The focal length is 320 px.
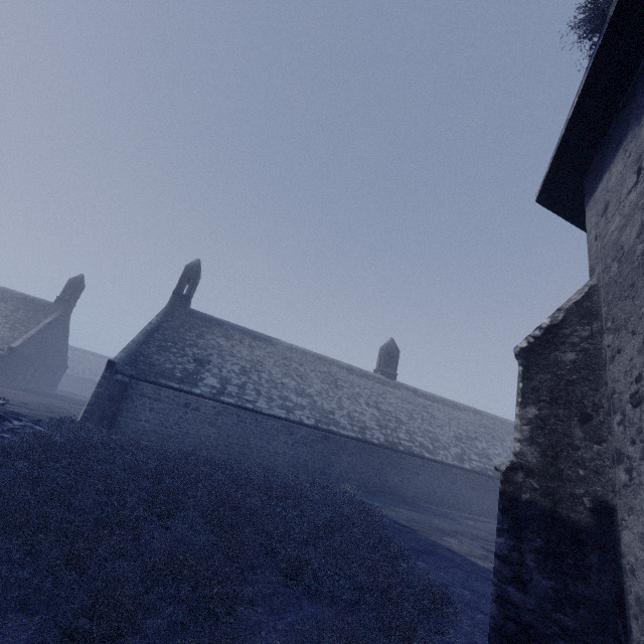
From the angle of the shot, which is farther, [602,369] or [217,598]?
[602,369]

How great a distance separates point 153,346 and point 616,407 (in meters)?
20.6

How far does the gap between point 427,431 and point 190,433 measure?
681 inches

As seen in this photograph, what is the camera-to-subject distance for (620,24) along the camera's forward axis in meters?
3.70

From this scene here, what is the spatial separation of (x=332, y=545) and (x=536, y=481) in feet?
11.2

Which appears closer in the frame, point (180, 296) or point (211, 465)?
point (211, 465)

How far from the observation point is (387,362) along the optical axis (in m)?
30.6

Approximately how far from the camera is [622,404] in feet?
12.4

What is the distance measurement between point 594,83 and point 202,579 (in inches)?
300

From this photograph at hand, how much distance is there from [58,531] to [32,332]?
1427 inches

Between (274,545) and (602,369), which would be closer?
(602,369)

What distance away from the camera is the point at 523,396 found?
4926 mm

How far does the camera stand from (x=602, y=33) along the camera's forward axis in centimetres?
381

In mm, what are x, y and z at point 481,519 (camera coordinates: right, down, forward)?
(10417, 12915, 21031)

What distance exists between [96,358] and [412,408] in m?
75.4

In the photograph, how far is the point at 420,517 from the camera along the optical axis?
47.7 ft

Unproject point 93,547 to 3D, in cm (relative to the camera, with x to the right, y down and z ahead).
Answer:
(-236, 233, 331)

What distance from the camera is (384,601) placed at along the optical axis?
396 cm

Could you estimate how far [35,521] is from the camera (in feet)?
11.5

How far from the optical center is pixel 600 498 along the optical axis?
3859 mm

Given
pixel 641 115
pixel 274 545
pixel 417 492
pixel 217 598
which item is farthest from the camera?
pixel 417 492

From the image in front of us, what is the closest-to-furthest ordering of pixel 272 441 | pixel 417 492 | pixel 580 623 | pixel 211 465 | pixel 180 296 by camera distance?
pixel 580 623, pixel 211 465, pixel 272 441, pixel 417 492, pixel 180 296

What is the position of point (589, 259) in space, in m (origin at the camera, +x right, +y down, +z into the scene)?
(4.32, -1.02, 5.20)
